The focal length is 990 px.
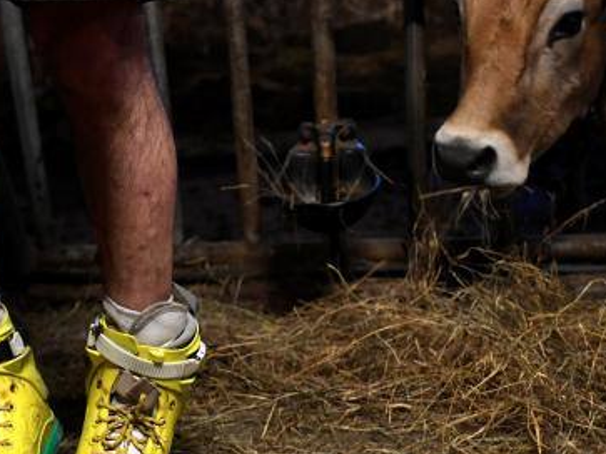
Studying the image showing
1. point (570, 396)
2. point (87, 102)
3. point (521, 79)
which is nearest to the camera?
point (87, 102)

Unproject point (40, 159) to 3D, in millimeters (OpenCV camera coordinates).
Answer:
(-803, -206, 3023)

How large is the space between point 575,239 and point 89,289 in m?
1.46

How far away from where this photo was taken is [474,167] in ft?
8.36

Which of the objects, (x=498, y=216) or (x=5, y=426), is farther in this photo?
(x=498, y=216)

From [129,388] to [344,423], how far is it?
2.05 ft

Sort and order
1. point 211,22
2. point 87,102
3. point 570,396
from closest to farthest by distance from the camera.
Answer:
point 87,102
point 570,396
point 211,22

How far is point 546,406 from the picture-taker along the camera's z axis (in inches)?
86.6

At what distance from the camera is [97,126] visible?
1773 mm

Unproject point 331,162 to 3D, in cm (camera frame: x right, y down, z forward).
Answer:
(8, -17, 268)

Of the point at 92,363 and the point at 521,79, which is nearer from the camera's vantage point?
the point at 92,363

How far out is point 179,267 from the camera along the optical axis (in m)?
2.98

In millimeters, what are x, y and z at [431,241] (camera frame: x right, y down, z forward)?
(361, 41, 2774)

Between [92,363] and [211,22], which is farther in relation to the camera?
[211,22]

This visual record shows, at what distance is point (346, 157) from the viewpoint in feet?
8.91

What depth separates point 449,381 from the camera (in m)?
2.32

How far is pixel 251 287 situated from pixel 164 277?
42.8 inches

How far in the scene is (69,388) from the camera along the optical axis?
2504mm

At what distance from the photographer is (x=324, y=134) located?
8.86 ft

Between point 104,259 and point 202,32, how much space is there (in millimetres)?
3214

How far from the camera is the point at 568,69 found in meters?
2.72

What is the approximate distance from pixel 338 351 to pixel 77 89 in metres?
1.06

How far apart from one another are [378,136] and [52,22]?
3.14 meters
